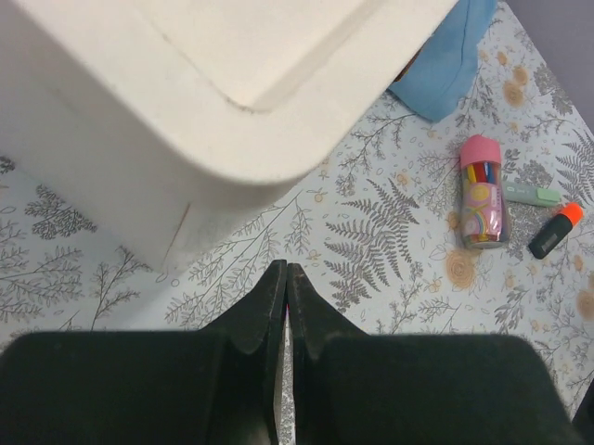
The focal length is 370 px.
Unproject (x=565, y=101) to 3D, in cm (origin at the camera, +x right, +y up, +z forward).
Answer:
(42.4, 19.1, 55.2)

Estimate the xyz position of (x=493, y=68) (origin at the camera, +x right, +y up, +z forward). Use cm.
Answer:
(28.4, 22.0, 50.2)

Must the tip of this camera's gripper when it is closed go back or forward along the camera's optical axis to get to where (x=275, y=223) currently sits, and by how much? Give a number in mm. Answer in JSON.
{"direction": "forward", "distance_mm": 190}

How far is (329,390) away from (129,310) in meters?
0.280

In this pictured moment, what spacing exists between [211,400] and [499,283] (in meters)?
0.478

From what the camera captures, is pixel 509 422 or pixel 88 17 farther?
pixel 88 17

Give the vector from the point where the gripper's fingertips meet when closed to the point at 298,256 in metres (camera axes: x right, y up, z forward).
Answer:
(0.009, -0.010, 0.192)

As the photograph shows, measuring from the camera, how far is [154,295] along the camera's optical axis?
0.951ft

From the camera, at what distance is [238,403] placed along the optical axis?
43 millimetres

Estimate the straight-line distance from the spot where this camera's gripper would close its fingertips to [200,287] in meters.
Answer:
0.174

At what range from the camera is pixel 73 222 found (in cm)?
27.8

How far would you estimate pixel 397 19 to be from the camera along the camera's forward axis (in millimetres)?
95

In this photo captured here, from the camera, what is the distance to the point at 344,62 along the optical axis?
85 mm

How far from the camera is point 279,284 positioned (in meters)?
0.115

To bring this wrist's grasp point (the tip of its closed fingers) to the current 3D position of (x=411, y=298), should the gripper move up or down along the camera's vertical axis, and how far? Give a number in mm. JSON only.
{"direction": "down", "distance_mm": 58}

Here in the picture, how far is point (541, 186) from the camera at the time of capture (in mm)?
491

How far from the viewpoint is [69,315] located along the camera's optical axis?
0.872 feet

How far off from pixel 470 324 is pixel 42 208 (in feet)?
1.400

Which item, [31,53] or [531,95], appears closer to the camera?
[31,53]

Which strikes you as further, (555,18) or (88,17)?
(555,18)

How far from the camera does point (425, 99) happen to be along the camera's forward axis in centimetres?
40.8

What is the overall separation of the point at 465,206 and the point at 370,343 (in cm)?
42.2

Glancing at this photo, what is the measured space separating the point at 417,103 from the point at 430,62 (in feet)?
0.144

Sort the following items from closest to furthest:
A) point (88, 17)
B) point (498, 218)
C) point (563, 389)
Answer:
1. point (88, 17)
2. point (498, 218)
3. point (563, 389)

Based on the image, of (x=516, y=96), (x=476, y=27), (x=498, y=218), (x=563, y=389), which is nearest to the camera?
(x=498, y=218)

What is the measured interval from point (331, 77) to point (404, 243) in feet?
1.087

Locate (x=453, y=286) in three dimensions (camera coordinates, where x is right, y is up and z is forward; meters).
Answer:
(0.182, -0.068, 0.403)
